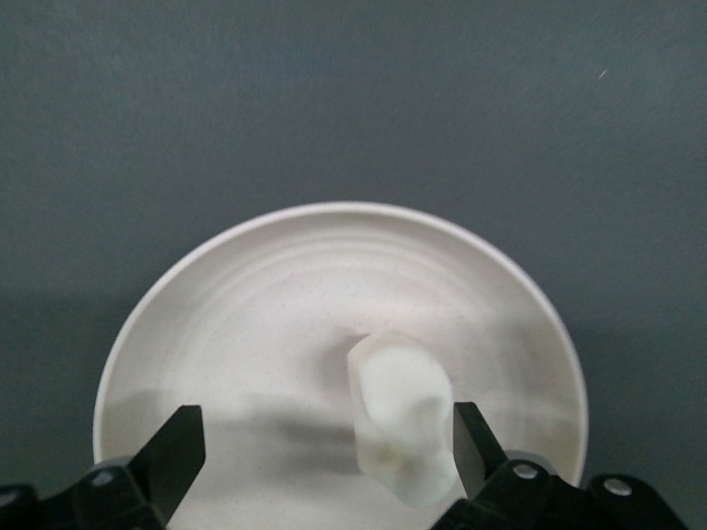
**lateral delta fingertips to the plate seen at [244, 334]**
Estimate: 3.8 cm left.

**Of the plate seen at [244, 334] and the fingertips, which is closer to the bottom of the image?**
The fingertips are nearer the bottom of the image than the plate seen at [244, 334].

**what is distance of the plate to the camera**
Estimated at 18.6 cm.

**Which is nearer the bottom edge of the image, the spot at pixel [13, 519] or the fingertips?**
The spot at pixel [13, 519] is closer to the bottom edge than the fingertips.

